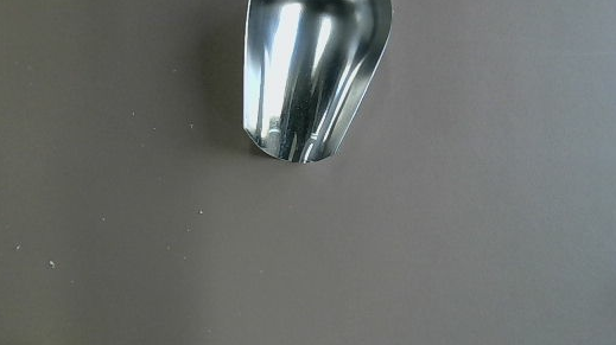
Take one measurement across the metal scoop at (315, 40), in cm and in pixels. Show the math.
Physical size ≈ 9.5 cm
Endpoints: (245, 36), (385, 44)
Size in pixels = √((385 - 245)² + (44 - 36)²) = 140 px
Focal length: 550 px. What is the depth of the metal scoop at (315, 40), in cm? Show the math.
Distance from the camera = focal length × physical size / size in pixels = 550 × 9.5 / 140 = 37.3 cm
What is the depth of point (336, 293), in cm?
40.0
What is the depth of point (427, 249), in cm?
40.2
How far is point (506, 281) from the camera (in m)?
0.40
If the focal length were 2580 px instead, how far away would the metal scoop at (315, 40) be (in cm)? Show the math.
Distance from the camera = focal length × physical size / size in pixels = 2580 × 9.5 / 140 = 175.1 cm
